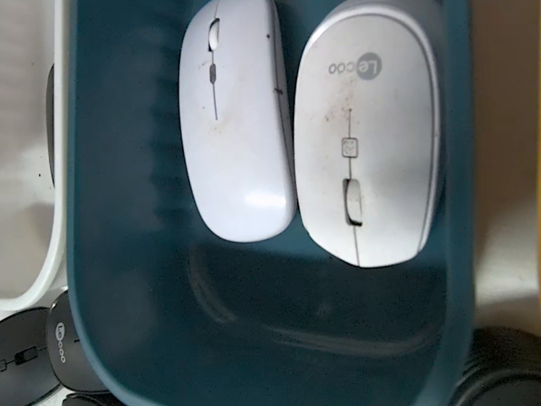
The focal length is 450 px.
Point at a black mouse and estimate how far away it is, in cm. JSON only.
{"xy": [70, 361], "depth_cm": 25.0}
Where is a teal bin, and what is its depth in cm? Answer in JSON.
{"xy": [278, 349], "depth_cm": 19.4}
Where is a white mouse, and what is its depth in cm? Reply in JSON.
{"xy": [234, 116], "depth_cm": 19.4}
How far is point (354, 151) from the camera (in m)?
0.160
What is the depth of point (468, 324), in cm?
10.4
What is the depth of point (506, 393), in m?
0.133
